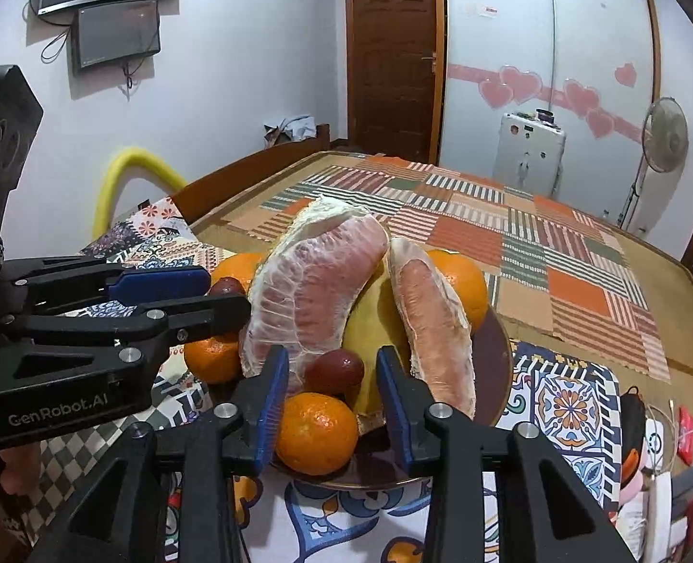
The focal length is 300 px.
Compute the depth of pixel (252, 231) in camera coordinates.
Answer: 699 mm
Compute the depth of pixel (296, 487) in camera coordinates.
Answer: 125 mm
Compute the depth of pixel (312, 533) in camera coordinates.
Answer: 105 mm
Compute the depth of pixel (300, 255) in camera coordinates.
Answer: 137 mm
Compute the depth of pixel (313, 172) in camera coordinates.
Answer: 1034 mm
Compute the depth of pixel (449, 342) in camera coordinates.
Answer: 130 mm
